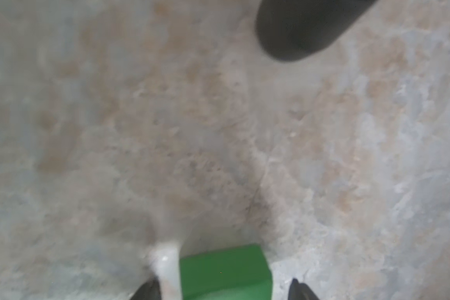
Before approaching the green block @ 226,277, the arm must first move 0 millimeters to the right and 14 millimeters up.
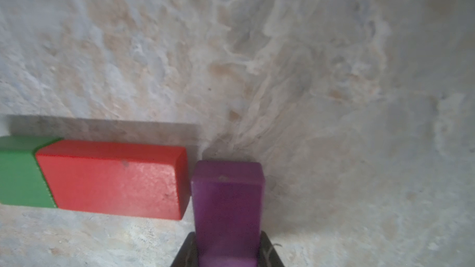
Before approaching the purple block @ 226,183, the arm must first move 0 millimeters to the left and 41 millimeters up.
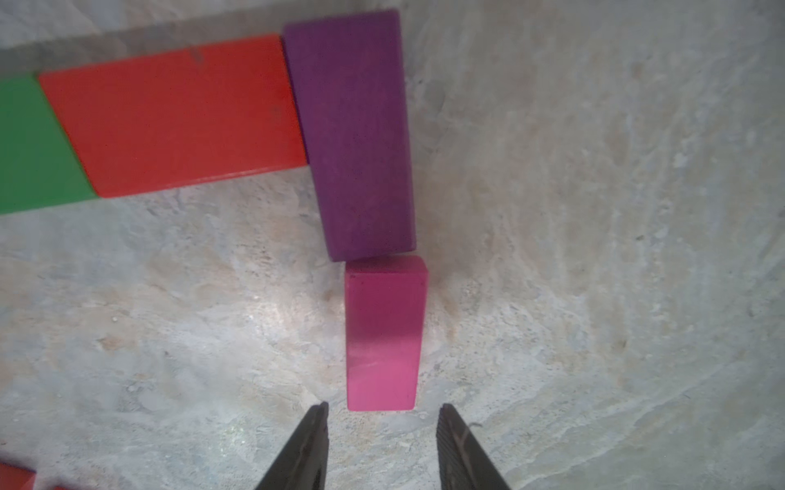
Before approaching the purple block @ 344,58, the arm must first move 10 millimeters to the left and 99 millimeters up.
